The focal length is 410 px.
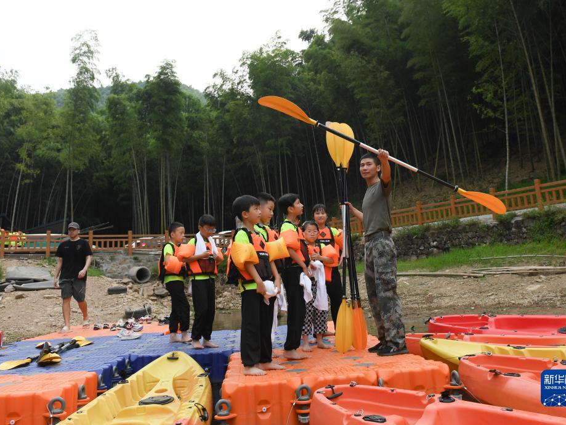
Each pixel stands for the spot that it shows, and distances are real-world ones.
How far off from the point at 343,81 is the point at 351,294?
47.4ft

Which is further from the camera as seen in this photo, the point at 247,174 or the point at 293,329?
the point at 247,174

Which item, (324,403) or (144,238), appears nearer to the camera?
(324,403)

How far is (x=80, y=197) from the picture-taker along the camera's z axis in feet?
84.0

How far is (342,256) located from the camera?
3.91 metres

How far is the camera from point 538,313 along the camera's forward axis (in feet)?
21.2

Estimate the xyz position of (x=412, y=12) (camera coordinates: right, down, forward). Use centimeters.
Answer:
(403, -623, 1279)

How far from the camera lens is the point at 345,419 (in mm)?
2008

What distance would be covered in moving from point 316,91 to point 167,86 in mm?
6336

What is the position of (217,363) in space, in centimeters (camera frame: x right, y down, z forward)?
(-59, 136, 372)

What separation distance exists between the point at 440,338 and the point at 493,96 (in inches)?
474

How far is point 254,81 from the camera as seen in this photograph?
16228 mm

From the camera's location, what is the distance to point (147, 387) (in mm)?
2997

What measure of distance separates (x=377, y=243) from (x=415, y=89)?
601 inches

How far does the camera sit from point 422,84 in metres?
16.4

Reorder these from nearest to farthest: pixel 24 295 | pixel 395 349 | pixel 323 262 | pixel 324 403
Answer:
pixel 324 403, pixel 395 349, pixel 323 262, pixel 24 295

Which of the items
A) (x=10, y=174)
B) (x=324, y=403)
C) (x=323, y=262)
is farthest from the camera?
(x=10, y=174)

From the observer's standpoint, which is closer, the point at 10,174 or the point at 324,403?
the point at 324,403

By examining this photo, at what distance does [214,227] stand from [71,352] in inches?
73.5

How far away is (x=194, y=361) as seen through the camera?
331cm

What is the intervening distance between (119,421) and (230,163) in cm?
2074

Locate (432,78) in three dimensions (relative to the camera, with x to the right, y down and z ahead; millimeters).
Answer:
(5353, -4783, 14677)

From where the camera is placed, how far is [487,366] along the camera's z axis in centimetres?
286
